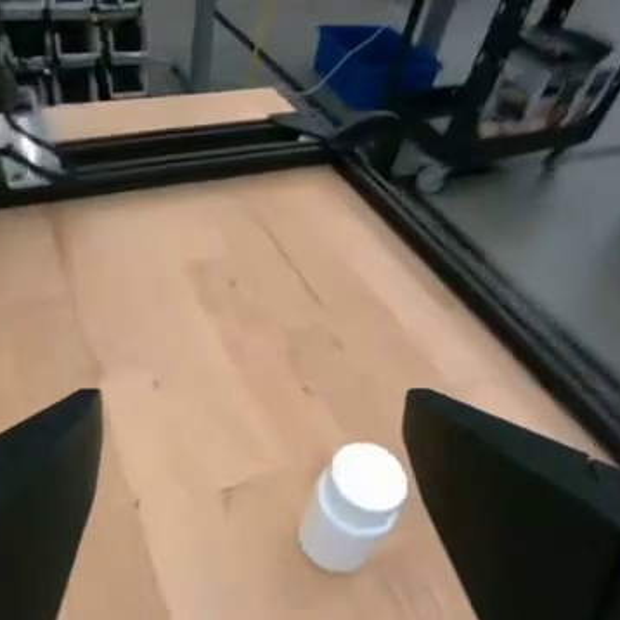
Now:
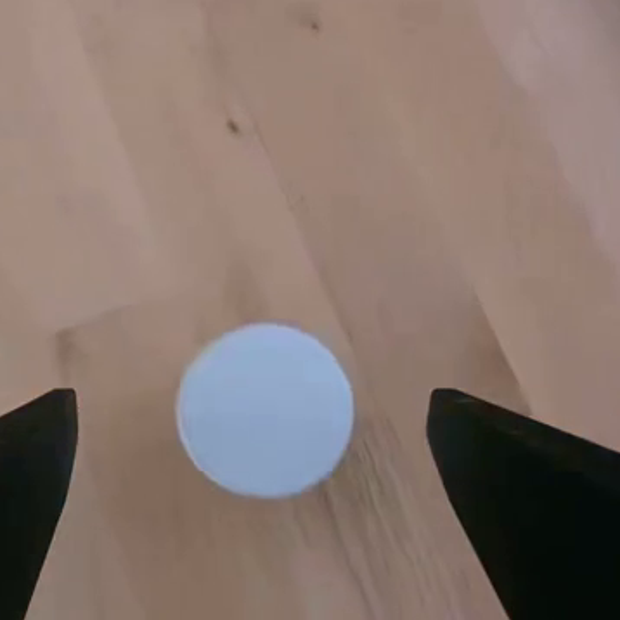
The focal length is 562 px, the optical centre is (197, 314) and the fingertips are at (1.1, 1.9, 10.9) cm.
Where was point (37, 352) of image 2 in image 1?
[210, 500]
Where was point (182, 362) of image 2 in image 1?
[295, 506]
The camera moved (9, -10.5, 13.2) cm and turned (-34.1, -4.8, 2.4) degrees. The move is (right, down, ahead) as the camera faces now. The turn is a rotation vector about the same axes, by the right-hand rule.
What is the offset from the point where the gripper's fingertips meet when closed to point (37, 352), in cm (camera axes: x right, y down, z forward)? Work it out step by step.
Same point in image 1: (210, 500)
Lens distortion: small
Corrected for the turn = (210, 500) rotated by (34.1, 4.8, -2.4) degrees = (259, 153)
Shift in x = 259 - 37 = 222 px
Pixels from centre = 259 - 197 = 62 px
Depth = (focal length · move right - pixels from centre · move ahead) / shift = (562 · 9 - 62 · 13.2) / 222 = (5058 - 818.4) / 222 = 4239.6 / 222 = 19.1 cm
Right of the camera = (x - centre x) · depth / focal length = (37 - 197) · 19.1 / 562 = -5.4 cm
Down from the camera = (y - centre y) · depth / focal length = (352 - 314) · 19.1 / 562 = 1.3 cm
From the fingertips = (right, down, depth) - fingertips = (-5.4, 1.3, 19.1) - (1.1, 1.9, 10.9) = (-6.5, -0.6, 8.2) cm
Would closing now pinch that exact spot? no
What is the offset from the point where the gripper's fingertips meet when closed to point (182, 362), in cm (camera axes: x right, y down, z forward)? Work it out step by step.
Same point in image 1: (295, 506)
Lens distortion: small
Corrected for the turn = (295, 506) rotated by (34.1, 4.8, -2.4) degrees = (344, 156)
Shift in y = 156 - 362 = -206 px
Pixels from centre = 156 - 314 = -158 px
Depth = (focal length · move down - pixels from centre · move ahead) / shift = (562 · (-10.5) - (-158) · 13.2) / (-206) = (-5901 - (-2085.6)) / (-206) = -3815.4 / (-206) = 18.5 cm
Right of the camera = (x - centre x) · depth / focal length = (182 - 197) · 18.5 / 562 = -0.5 cm
Down from the camera = (y - centre y) · depth / focal length = (362 - 314) · 18.5 / 562 = 1.6 cm
From the fingertips = (right, down, depth) - fingertips = (-0.5, 1.6, 18.5) - (1.1, 1.9, 10.9) = (-1.6, -0.3, 7.6) cm
Would closing now pinch that exact spot? no
